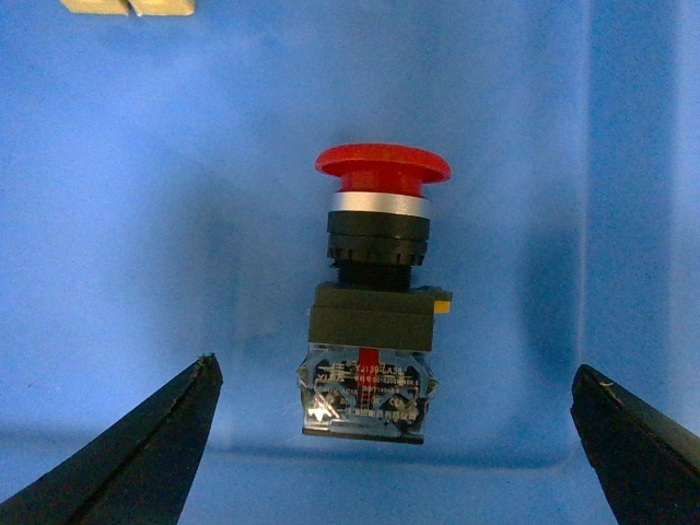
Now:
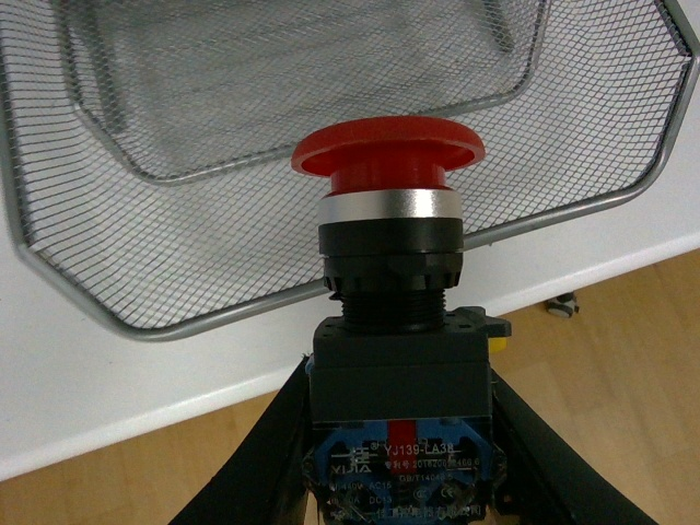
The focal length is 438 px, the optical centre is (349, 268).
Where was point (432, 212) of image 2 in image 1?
moved
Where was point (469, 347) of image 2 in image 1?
on the gripper
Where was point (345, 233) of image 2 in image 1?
moved
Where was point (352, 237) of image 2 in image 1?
moved
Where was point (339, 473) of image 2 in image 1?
moved
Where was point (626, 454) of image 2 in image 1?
out of view
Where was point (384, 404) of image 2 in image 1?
moved
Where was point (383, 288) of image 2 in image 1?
moved
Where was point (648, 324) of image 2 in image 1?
out of view
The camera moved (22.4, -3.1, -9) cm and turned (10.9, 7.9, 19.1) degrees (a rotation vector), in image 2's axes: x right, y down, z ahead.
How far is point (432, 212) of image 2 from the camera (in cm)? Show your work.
Match in image 1: it moved, so can't triangulate
Estimated depth ≈ 7.9 cm
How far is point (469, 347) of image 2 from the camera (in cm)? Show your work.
Match in image 1: it moves with the camera, so can't triangulate
Estimated depth ≈ 7.7 cm
